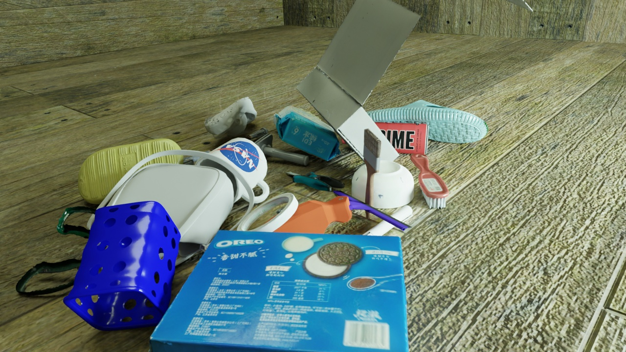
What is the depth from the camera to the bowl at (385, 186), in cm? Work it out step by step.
Opposite edges: (351, 184), (414, 184)
True size parallel to the image plane ~ 10.5 cm
Apparent size = 414 - 351 = 63 px
Focal length ~ 450 px
Depth = focal length * true size / apparent size = 450 * 10.5 / 63 = 75.0 cm
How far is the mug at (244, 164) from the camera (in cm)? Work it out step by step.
Opposite edges: (214, 149), (266, 199)
True size parallel to the image plane ~ 12.3 cm
Apparent size = sqrt((266 - 214)**2 + (199 - 149)**2) = 72 px
Depth = focal length * true size / apparent size = 450 * 12.3 / 72 = 76.9 cm
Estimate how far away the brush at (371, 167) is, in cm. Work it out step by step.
Opposite edges: (372, 132), (370, 205)
True size parallel to the image plane ~ 10.7 cm
Apparent size = sqrt((372 - 370)**2 + (205 - 132)**2) = 73 px
Depth = focal length * true size / apparent size = 450 * 10.7 / 73 = 66.0 cm
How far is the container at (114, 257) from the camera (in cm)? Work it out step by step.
Opposite edges: (121, 204), (121, 329)
True size parallel to the image plane ~ 13.9 cm
Apparent size = 329 - 204 = 125 px
Depth = focal length * true size / apparent size = 450 * 13.9 / 125 = 50.0 cm
